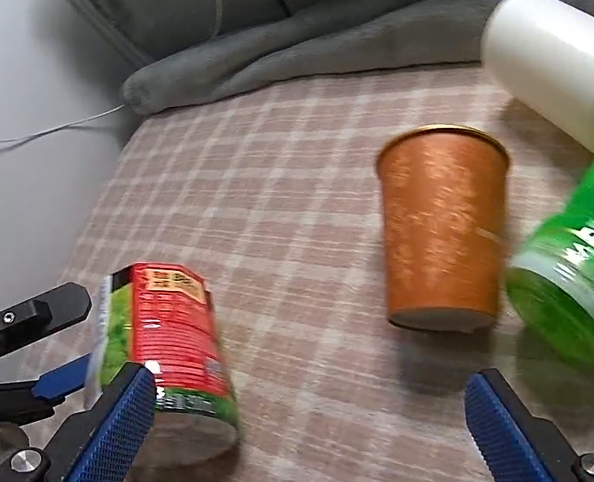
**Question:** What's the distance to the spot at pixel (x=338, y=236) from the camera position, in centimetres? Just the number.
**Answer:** 28.2

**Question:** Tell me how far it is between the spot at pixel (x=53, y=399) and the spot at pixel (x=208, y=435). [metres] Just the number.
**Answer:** 0.115

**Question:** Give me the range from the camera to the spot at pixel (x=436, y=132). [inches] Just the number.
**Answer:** 7.7

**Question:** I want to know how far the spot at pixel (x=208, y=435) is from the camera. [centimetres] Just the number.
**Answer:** 20.9

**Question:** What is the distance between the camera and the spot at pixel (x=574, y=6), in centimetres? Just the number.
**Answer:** 22.4

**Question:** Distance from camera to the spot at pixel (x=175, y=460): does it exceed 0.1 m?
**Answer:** Yes.

